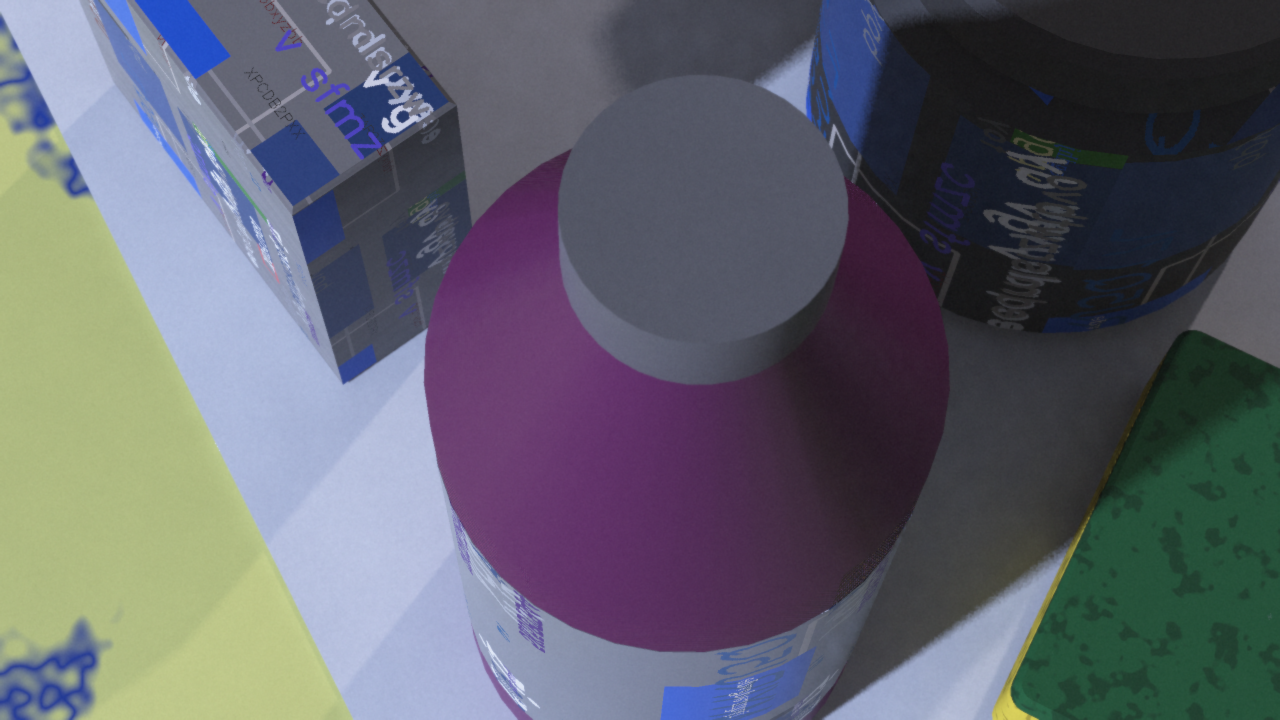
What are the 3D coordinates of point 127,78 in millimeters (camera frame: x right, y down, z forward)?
(-86, -47, 419)

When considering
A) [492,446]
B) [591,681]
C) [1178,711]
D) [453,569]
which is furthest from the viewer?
[453,569]

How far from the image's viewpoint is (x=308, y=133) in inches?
13.98

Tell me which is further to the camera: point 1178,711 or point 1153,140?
point 1178,711

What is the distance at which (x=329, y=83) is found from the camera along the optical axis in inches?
14.08

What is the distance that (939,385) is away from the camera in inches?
11.88

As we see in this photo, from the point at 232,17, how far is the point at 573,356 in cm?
11.1

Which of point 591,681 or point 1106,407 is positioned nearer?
point 591,681

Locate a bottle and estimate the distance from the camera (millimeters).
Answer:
[681, 412], 273 millimeters

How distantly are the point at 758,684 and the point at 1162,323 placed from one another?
128 mm

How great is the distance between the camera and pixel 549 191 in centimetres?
29.6

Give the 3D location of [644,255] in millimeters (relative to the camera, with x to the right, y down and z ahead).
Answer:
(0, -11, 256)

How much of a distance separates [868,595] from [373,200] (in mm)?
95

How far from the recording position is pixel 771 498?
284 mm

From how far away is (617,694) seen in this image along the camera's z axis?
1.110ft

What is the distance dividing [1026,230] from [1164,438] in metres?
0.042

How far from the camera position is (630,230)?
25.7 centimetres

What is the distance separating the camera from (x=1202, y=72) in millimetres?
336
